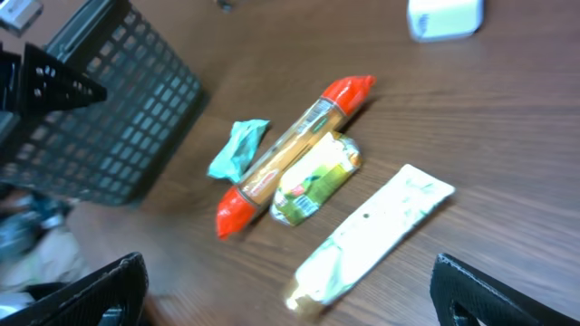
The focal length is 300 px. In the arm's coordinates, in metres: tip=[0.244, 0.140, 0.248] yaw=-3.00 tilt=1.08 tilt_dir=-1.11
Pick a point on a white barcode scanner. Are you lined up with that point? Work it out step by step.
White barcode scanner: pixel (444, 19)
Where the gripper would land if it went straight down: (421, 322)
Error right in the image ~ 0.116 m
Error up in the image ~ 0.365 m
Image right, in the arm's axes = (cos(yaw), sin(yaw)) = (cos(-3.00), sin(-3.00)) = (-0.990, -0.141)
Image up, in the arm's axes = (-sin(yaw), cos(yaw)) = (0.141, -0.990)
Move = error right * image right + error up * image up = 0.116 * (-0.990, -0.141) + 0.365 * (0.141, -0.990) = (-0.063, -0.378) m
Goal = tip + move = (0.244, 0.140) + (-0.063, -0.378) = (0.181, -0.238) m
Length of the move = sqrt((-0.063)**2 + (-0.378)**2) = 0.383 m
Lined up (within 0.02 m)? 0.383 >= 0.02, so no
